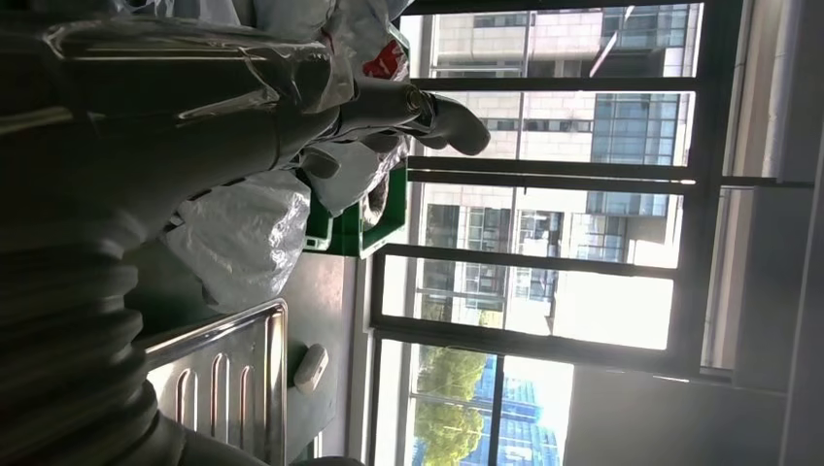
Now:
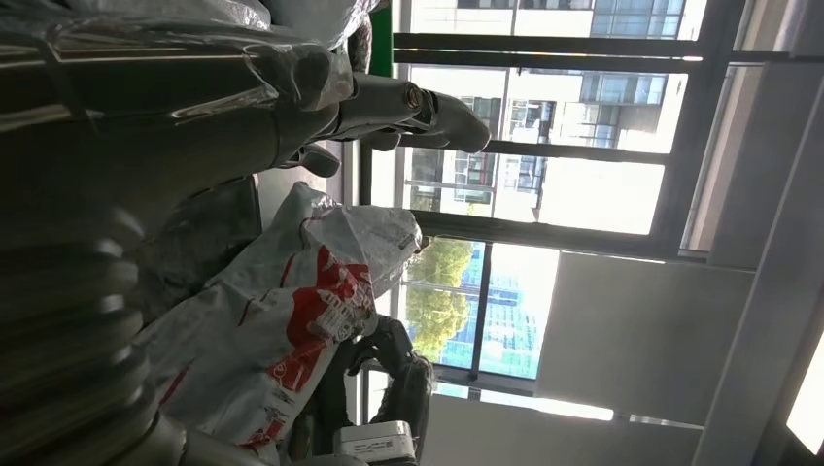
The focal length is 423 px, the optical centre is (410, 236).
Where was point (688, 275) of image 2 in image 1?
[714, 396]
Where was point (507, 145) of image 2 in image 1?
[517, 257]
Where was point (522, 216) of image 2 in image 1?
[535, 326]
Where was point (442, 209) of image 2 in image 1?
[454, 317]
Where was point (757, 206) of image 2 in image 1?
[775, 322]
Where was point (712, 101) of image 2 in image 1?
[712, 219]
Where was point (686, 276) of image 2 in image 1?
[712, 397]
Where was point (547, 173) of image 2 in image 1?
[559, 282]
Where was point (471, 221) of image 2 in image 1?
[484, 332]
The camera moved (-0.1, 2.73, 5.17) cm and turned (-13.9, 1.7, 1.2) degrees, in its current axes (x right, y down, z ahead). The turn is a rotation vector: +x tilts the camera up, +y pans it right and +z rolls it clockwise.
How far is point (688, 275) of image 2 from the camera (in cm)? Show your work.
In image 1: (714, 396)
Lens distortion: small
Corrected for the turn = (714, 396) rotated by (13.9, -1.7, -1.2) degrees = (681, 279)
Shift in x = 681 - 688 = -7 px, too small to triangulate
Depth by eye ≈ 209.4 cm
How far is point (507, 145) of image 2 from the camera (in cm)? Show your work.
In image 1: (517, 257)
Lens distortion: small
Corrected for the turn = (517, 257) rotated by (13.9, -1.7, -1.2) degrees = (505, 151)
Shift in y = 151 - 145 = 6 px, too small to triangulate
Depth by eye ≈ 216.1 cm
